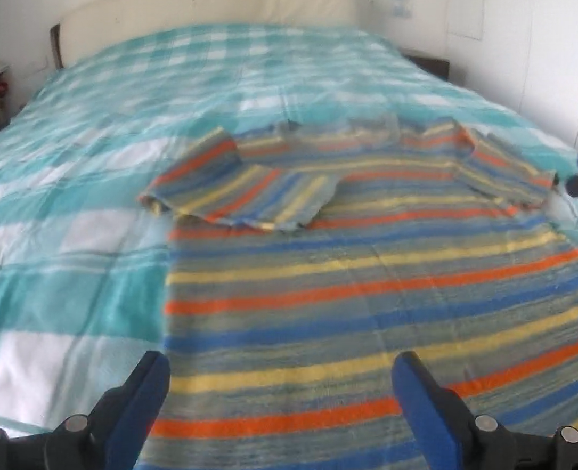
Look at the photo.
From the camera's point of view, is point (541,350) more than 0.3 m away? no
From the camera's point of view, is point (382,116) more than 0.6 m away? no
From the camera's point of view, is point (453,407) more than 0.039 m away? yes
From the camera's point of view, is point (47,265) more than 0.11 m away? yes
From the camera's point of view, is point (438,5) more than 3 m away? no
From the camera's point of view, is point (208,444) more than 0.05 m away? yes
